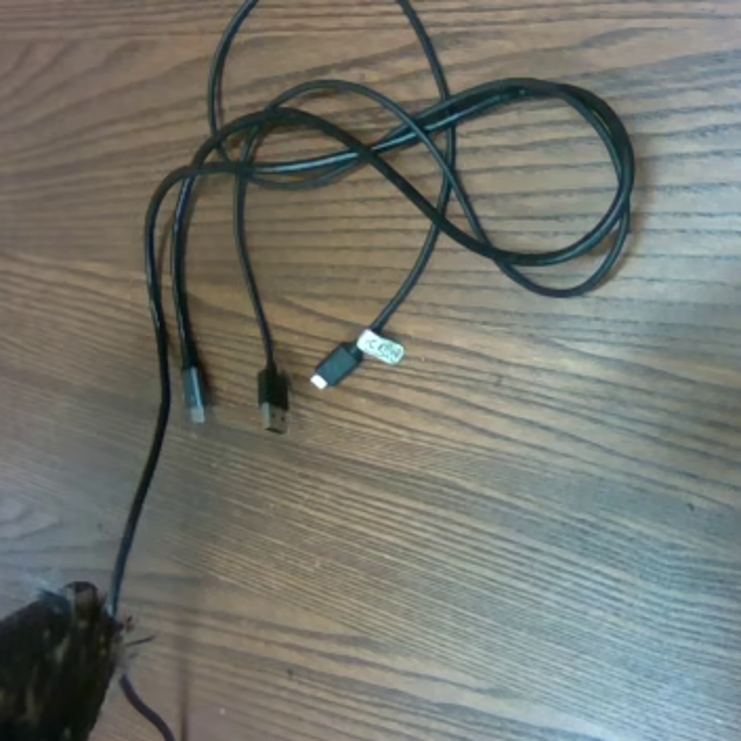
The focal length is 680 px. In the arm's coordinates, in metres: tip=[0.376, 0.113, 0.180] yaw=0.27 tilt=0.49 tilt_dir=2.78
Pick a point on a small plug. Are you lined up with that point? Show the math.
Small plug: pixel (343, 360)
Going straight down, the gripper lands at: (652, 399)
Error right in the picture ~ -0.140 m
Error up in the picture ~ 0.010 m
Picture right, in the arm's axes = (cos(yaw), sin(yaw)) = (cos(0.27), sin(0.27)) = (0.964, 0.267)
Picture up, in the arm's axes = (-sin(yaw), cos(yaw)) = (-0.267, 0.964)
Move = error right * picture right + error up * picture up = -0.140 * (0.964, 0.267) + 0.010 * (-0.267, 0.964) = (-0.138, -0.028) m
New position = tip + move = (0.376, 0.113) + (-0.138, -0.028) = (0.238, 0.085) m
Length of the move = sqrt((-0.138)**2 + (-0.028)**2) = 0.141 m
Lined up (within 0.02 m)? 0.141 >= 0.02, so no
